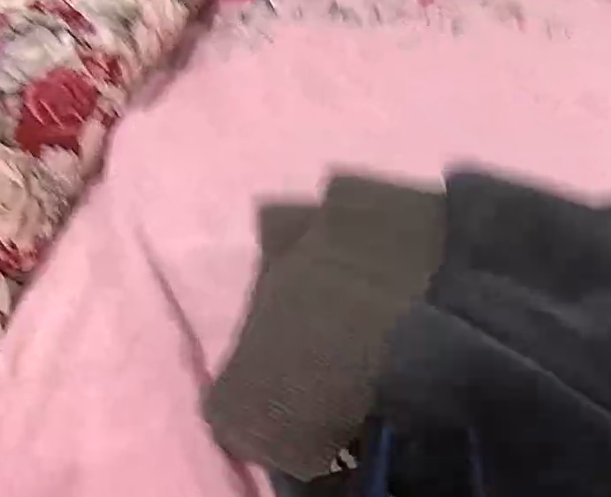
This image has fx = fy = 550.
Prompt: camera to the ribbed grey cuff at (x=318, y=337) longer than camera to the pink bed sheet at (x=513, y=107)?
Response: No

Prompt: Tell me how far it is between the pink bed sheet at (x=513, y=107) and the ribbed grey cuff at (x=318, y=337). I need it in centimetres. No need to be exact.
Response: 22 cm

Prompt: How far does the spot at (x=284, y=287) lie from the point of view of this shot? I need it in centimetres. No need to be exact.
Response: 16 cm

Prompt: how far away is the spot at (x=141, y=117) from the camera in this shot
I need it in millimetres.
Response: 381 mm

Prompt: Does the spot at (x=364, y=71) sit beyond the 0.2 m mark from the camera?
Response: Yes

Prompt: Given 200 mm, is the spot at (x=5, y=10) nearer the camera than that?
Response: No

